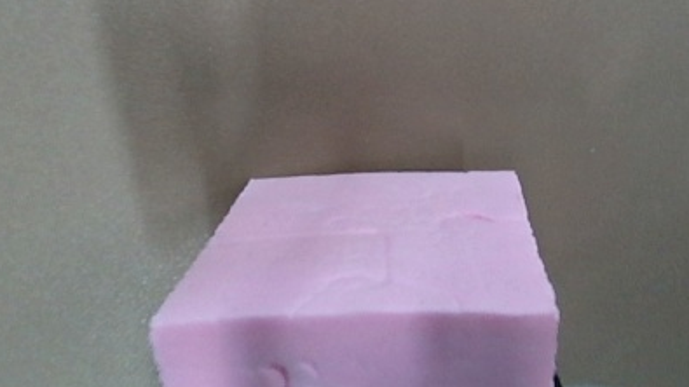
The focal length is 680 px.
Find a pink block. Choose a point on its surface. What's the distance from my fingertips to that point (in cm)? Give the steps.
Where the fingertips would meet: at (385, 346), depth ~ 16.4 cm
Pink block: at (353, 342), depth ~ 10.0 cm
Forward = object depth - fingertip depth = 10.0 - 16.4 = -6.4 cm
Right of the fingertips ~ -0.1 cm
Down from the fingertips ~ -2.4 cm
Distance = sqrt(forward**2 + right**2 + down**2) = sqrt((-6.4)**2 + (-0.1)**2 + (-2.4)**2) = 6.8 cm
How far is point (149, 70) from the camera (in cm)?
14.7
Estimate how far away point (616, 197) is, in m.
0.168
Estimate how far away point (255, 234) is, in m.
0.126
